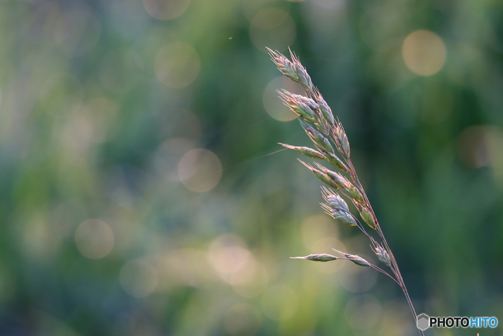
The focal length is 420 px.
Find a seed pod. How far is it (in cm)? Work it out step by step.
Location: (318, 257)
Edges: (290, 257), (340, 258)
Size in pixels = √((340 - 290)² + (258 - 257)²) = 50 px
Physical size ≈ 2.0 cm
Distance from the camera = focal length · physical size / size in pixels = 420 · 2.0 / 50 = 16.8 cm
